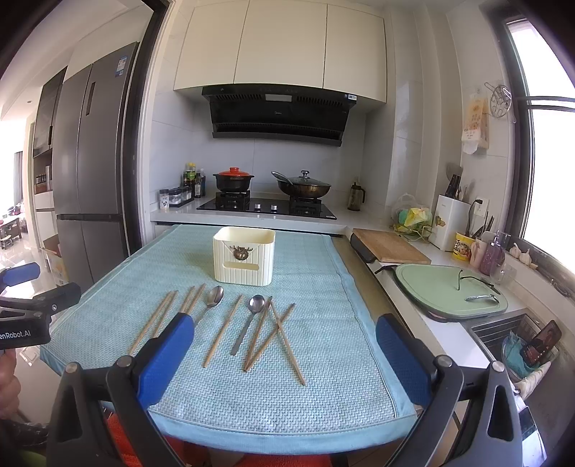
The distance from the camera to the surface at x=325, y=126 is 125.2 centimeters.
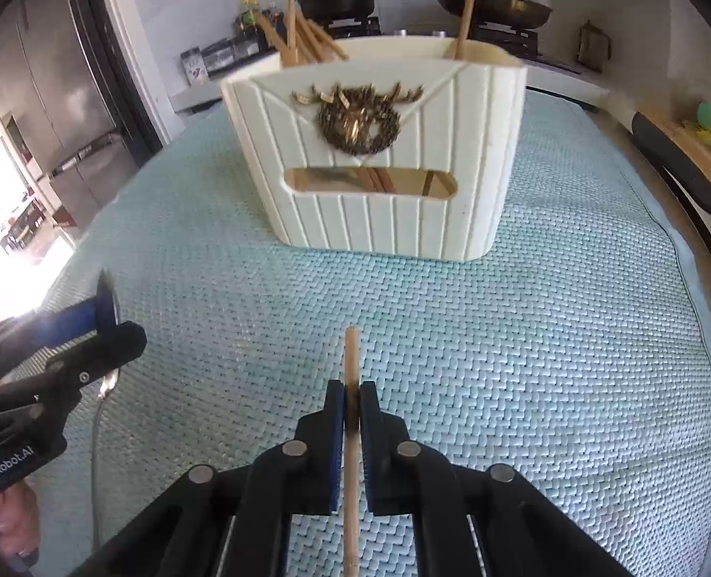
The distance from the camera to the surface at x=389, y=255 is 20.1 centimeters.
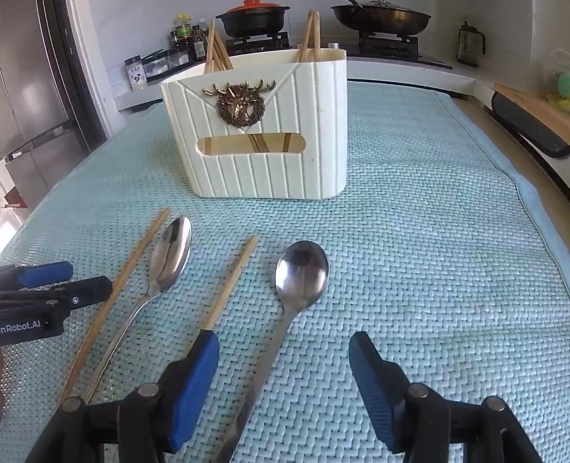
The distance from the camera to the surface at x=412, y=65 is 55.0 centimeters.
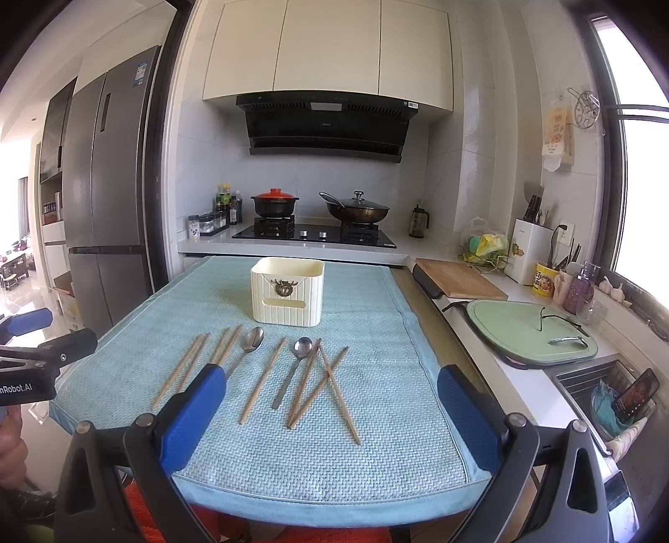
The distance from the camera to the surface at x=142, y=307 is 58.3 centimeters.
